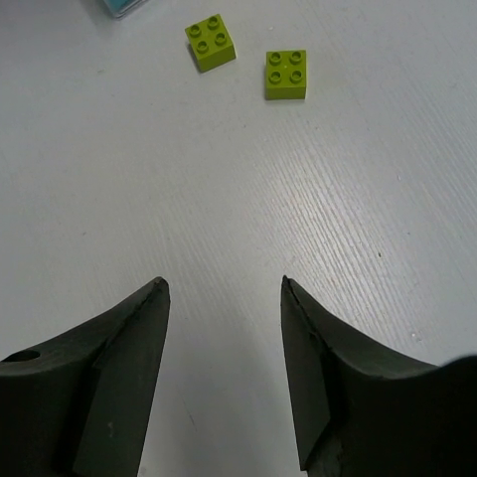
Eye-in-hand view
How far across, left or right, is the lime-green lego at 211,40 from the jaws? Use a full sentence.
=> In the left-right direction, the lime-green lego at 211,40 is displaced from the claw by 19 millimetres to the left.
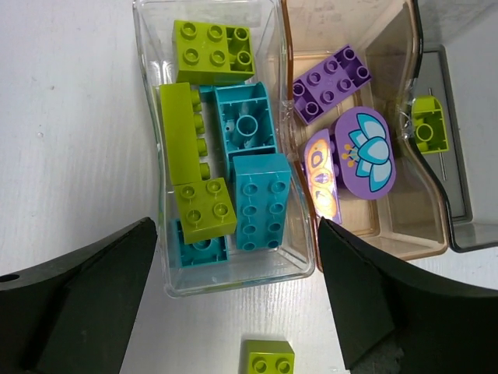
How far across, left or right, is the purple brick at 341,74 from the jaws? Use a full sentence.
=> In the left-right direction, the purple brick at 341,74 is displaced from the claw by 71 millimetres to the right.
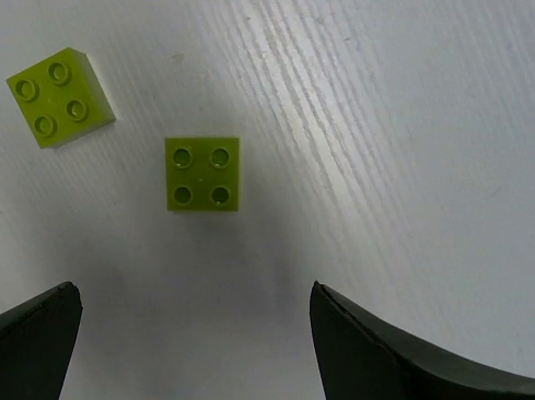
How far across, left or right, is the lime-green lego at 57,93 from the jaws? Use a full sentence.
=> In the left-right direction, the lime-green lego at 57,93 is displaced from the claw by 59 millimetres to the left.
